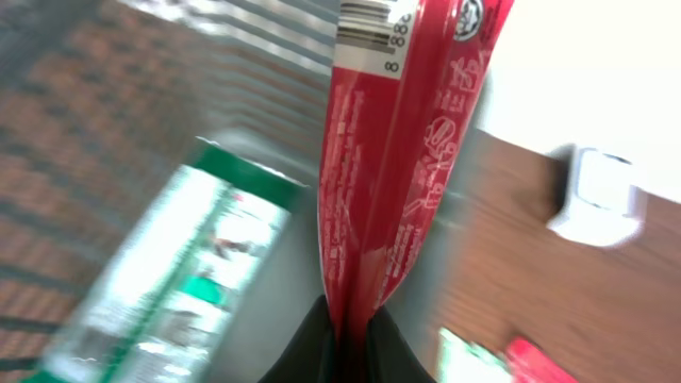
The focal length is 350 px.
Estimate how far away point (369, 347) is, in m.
0.07
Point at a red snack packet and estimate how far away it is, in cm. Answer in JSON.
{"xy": [408, 76], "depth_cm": 6.8}
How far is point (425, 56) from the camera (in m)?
0.07
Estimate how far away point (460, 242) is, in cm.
49.6
